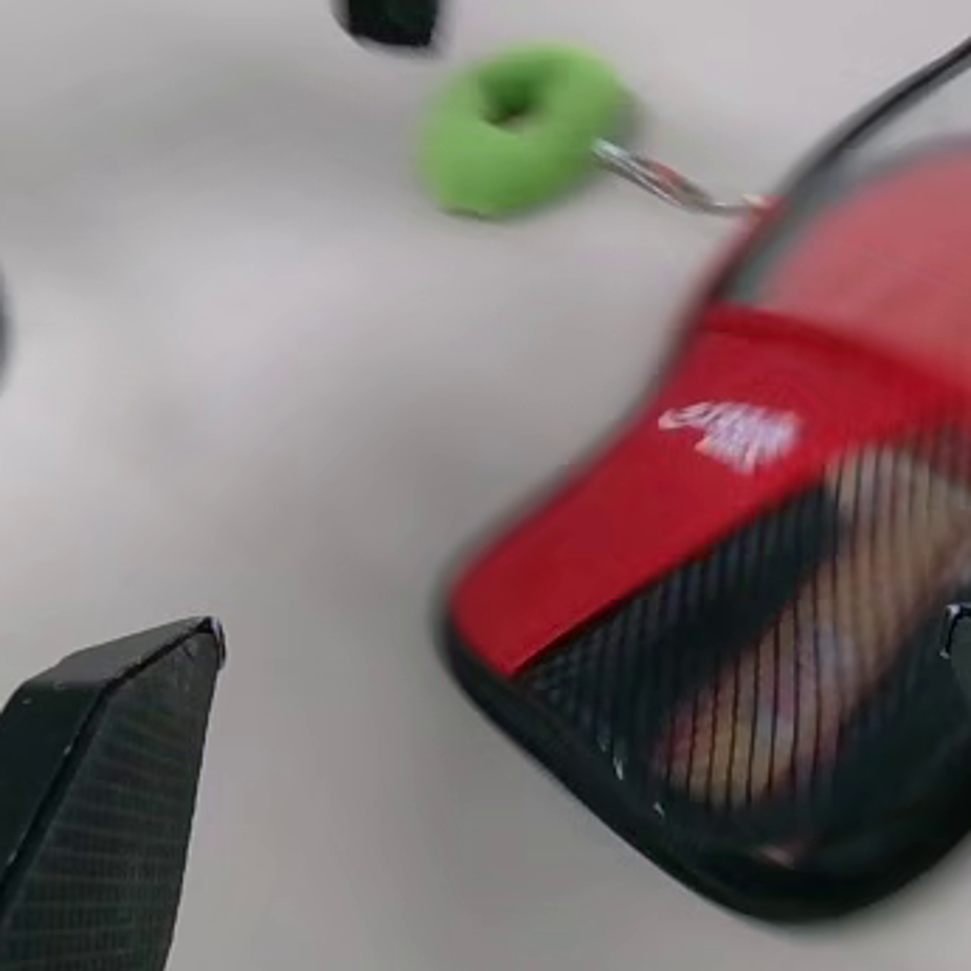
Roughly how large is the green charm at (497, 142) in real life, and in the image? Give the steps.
True span ≈ 7.5 cm
Edge pixels: (424, 179), (622, 79)
Span in the image = √((622 − 424)² + (179 − 79)²) = 222 px
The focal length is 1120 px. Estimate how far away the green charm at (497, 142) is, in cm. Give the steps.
Distance = focal length × true span / span in the image = 1120 × 7.5 / 222 = 37.8 cm
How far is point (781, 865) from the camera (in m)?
0.23
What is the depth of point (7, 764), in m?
0.07
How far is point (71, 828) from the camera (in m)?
0.07
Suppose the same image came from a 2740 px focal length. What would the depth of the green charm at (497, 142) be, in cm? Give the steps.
Distance = focal length × true span / span in the image = 2740 × 7.5 / 222 = 92.6 cm
